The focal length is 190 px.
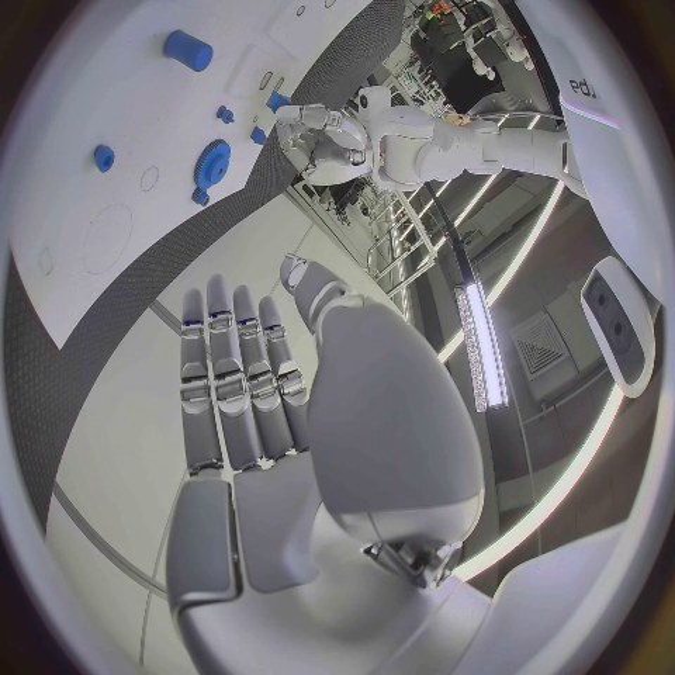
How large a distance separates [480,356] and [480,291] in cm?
19.2

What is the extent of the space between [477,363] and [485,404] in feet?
0.385

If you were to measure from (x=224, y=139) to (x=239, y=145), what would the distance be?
5.0cm

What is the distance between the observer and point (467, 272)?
61.6 centimetres

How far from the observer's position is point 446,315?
8.925 feet

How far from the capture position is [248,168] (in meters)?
0.316

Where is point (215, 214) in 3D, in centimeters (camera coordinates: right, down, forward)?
(-25.4, -21.8, 34.4)

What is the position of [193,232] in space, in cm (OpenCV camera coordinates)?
(-27.6, -16.9, 30.3)

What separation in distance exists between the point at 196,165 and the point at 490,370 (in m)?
0.824

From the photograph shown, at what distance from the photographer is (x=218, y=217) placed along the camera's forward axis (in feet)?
1.202

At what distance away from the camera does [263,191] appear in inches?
20.76

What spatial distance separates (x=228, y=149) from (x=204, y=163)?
44 mm

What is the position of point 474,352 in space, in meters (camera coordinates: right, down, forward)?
(0.504, 0.041, 0.559)

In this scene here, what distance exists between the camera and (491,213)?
2505 mm

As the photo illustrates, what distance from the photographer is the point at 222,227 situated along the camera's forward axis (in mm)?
430

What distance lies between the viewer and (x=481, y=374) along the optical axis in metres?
0.523

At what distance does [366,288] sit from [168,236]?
50.42 inches

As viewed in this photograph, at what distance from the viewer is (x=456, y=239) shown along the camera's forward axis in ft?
2.137
